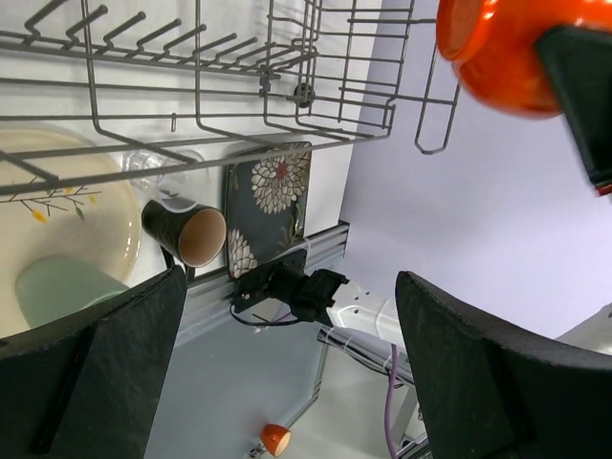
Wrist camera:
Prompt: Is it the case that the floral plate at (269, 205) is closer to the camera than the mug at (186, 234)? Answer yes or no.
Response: no

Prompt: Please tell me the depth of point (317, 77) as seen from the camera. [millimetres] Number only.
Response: 582

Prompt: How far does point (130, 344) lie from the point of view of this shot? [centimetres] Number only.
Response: 10.3

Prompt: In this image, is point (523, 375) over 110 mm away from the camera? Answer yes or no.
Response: no

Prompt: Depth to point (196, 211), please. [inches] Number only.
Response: 15.3

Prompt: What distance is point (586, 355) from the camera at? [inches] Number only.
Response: 2.6

